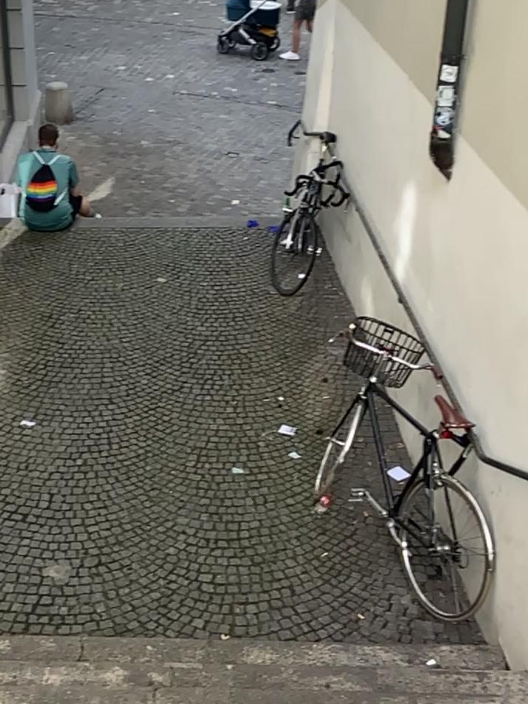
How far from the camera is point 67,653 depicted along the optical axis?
4.86 meters

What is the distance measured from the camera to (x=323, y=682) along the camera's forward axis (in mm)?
4663

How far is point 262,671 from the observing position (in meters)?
4.77

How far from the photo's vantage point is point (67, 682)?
14.9ft

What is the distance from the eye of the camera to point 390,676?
4.75 metres

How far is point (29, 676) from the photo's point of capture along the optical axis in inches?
180
